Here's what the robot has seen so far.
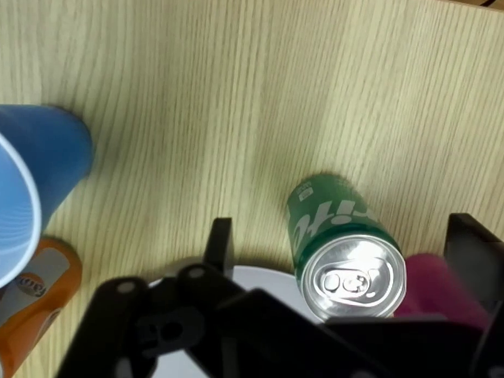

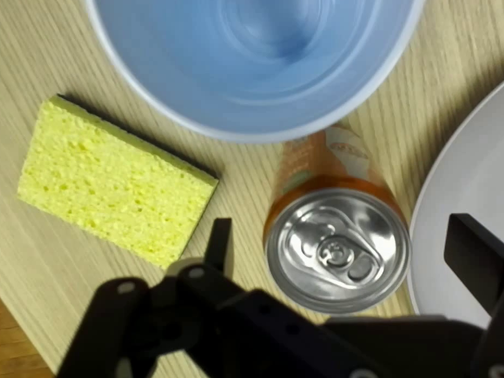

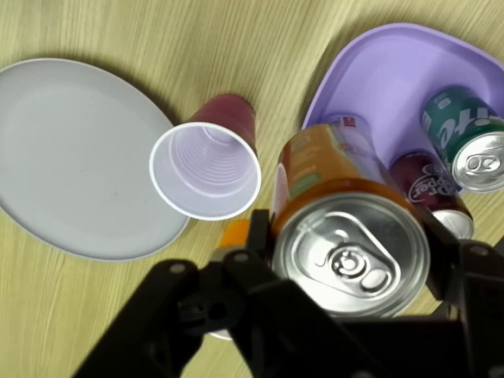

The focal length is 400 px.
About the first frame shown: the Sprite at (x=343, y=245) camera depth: 19.7 centimeters
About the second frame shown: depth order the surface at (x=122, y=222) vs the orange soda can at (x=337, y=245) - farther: the surface at (x=122, y=222)
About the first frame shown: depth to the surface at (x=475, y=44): 26.7 centimeters
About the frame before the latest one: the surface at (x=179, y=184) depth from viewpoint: 23.8 centimeters
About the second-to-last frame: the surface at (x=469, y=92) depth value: 22.1 centimeters
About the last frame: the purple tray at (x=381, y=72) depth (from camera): 38.1 centimeters
